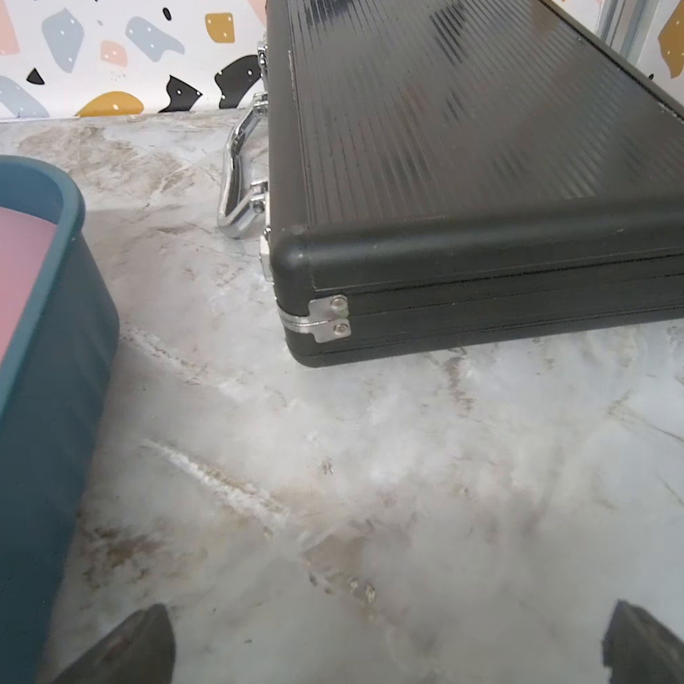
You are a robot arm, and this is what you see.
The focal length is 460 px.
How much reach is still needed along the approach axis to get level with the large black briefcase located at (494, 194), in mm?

124 mm

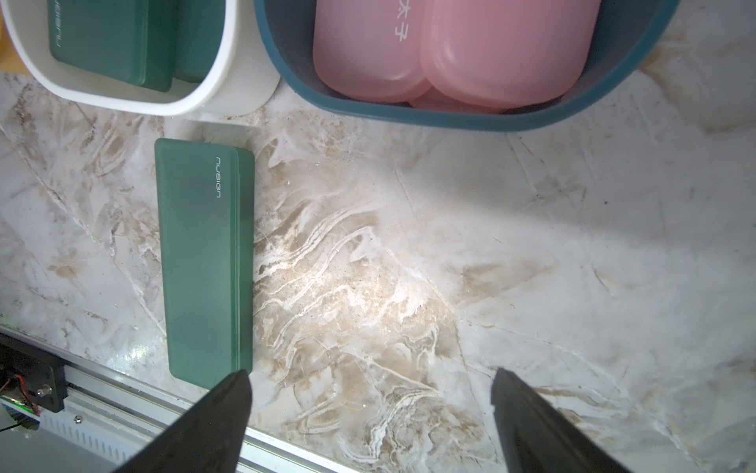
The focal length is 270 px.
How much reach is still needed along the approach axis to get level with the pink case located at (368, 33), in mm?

100 mm

